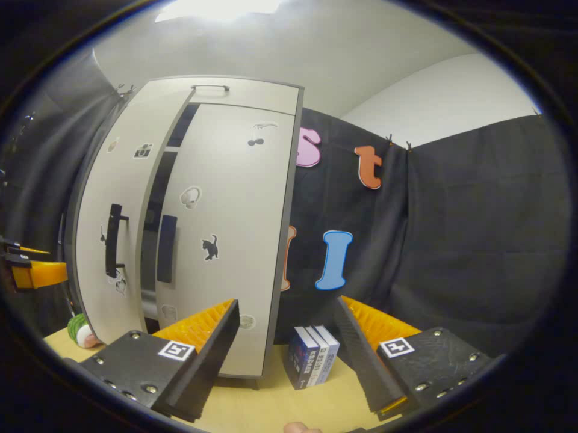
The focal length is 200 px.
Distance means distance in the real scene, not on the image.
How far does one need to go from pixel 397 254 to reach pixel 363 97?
1827mm

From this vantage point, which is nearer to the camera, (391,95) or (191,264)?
(191,264)

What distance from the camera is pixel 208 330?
0.294 ft

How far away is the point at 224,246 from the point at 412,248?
1.016m

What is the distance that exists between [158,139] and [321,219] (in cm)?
75.8

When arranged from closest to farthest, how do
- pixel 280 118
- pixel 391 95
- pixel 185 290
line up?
pixel 185 290
pixel 280 118
pixel 391 95

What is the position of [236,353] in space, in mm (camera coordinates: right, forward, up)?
(-128, 355, -390)

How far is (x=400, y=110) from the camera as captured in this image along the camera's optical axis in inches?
46.21

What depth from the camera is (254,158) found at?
1.362ft

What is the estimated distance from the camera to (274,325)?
0.386m

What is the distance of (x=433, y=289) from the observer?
2.390 feet

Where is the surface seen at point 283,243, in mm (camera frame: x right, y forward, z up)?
(-12, 412, -65)

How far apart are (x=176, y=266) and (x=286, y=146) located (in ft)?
1.313

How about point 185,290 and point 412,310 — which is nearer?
point 185,290

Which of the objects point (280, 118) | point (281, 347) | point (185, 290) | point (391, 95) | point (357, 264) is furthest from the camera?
point (391, 95)

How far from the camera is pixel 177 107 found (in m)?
0.343

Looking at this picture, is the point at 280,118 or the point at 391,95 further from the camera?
the point at 391,95

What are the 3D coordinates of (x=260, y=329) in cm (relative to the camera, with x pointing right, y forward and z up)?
(-6.6, 37.7, -29.9)

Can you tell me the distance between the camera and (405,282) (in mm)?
915

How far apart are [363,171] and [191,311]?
1031 mm

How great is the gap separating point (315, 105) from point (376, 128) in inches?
35.38

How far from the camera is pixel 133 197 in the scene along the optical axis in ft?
0.925

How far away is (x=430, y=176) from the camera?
0.875 metres
